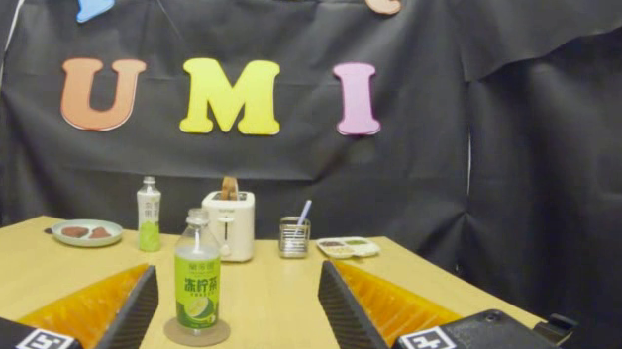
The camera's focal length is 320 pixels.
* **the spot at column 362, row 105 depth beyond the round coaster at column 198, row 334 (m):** 0.680
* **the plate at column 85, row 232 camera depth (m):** 0.683
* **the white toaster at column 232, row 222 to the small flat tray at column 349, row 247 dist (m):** 0.307
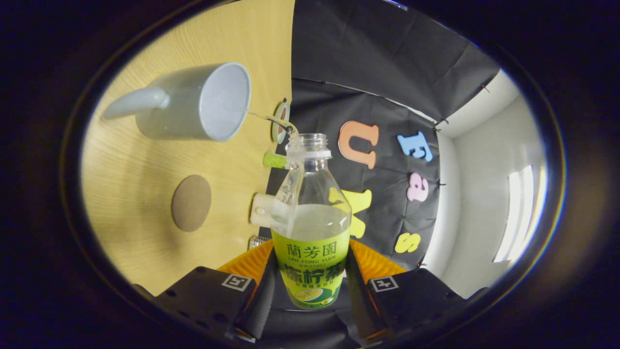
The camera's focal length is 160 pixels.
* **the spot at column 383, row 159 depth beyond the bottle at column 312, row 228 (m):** 0.857
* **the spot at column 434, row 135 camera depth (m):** 1.094
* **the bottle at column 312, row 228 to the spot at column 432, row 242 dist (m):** 1.548
